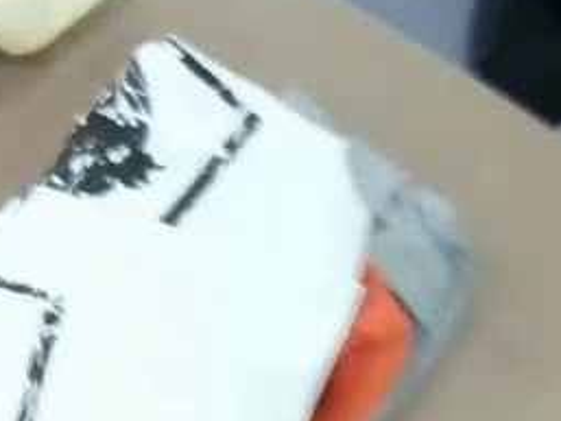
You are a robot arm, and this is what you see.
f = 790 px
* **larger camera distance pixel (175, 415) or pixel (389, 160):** pixel (389, 160)
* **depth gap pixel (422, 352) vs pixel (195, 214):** 8.3 cm
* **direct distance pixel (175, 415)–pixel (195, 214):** 8.6 cm
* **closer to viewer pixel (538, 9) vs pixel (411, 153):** pixel (411, 153)
